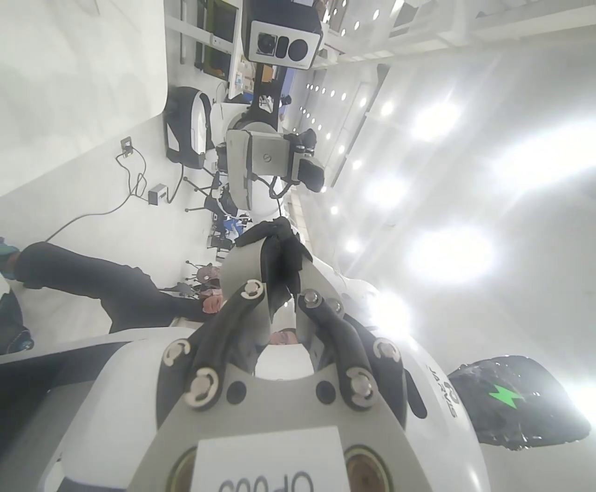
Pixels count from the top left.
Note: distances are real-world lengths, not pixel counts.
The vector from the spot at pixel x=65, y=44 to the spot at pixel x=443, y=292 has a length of 508cm.
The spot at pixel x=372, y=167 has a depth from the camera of 537cm.
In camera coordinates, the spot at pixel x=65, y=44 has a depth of 20cm.
